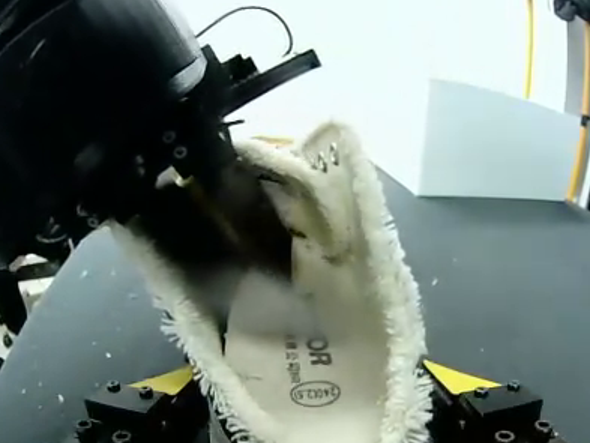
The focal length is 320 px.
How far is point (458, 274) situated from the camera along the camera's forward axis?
0.663ft

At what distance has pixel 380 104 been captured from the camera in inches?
17.62

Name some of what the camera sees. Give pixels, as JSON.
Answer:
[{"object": "shoe", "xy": [317, 352]}]

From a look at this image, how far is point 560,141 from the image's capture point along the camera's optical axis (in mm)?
333

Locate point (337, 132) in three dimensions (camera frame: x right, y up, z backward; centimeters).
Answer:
(1.7, 3.6, -12.5)

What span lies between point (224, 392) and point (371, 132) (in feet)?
1.570

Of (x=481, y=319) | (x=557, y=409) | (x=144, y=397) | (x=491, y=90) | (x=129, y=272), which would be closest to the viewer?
(x=144, y=397)

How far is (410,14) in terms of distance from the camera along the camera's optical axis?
129.6cm

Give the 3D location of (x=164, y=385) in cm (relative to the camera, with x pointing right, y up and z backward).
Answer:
(-4.1, -4.9, -8.3)

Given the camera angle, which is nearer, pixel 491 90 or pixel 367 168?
pixel 367 168

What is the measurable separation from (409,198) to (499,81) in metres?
1.675

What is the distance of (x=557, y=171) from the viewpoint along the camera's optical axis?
354 mm

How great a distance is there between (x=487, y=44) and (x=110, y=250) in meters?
1.922

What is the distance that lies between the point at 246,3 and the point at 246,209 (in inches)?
60.60

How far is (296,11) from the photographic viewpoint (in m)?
1.279

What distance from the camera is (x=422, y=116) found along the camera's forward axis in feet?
1.057

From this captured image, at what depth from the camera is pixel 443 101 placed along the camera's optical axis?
307 mm

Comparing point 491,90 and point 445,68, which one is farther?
point 445,68
